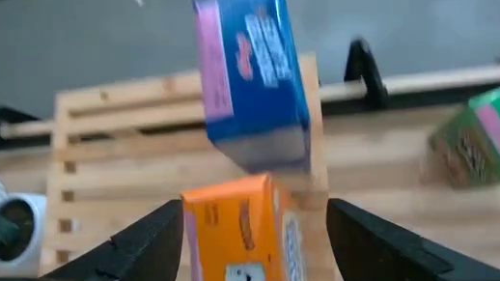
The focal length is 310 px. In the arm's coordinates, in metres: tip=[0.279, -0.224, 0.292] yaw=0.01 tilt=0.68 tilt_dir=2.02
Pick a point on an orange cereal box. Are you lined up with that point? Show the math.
Orange cereal box: pixel (246, 244)
Going straight down, the gripper lands at: (259, 210)
Offset right in the picture: about -0.004 m
Offset up in the picture: about -0.011 m
Picture right, in the arm's axes = (cos(yaw), sin(yaw)) = (cos(0.01), sin(0.01)) = (1.000, 0.010)
Picture up, in the arm's axes = (-sin(yaw), cos(yaw)) = (-0.010, 1.000)
Move = offset right * picture right + offset up * picture up = -0.004 * (1.000, 0.010) + (-0.011) * (-0.010, 1.000) = (-0.004, -0.011) m
Target = tip + move = (0.279, -0.224) + (-0.004, -0.011) = (0.275, -0.235) m
Distance to move = sqrt((-0.004)^2 + (-0.011)^2) = 0.012 m
Lined up (within 0.02 m)? 0.012 < 0.02, so yes
